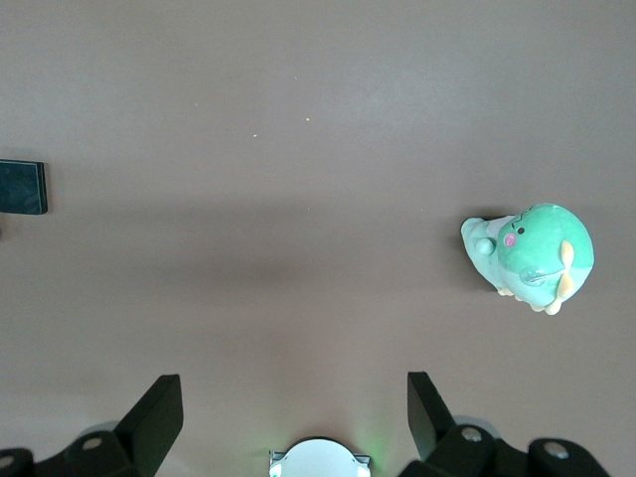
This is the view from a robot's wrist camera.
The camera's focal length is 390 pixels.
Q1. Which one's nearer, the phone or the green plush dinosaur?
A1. The green plush dinosaur

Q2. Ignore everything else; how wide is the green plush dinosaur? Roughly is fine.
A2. 6 inches

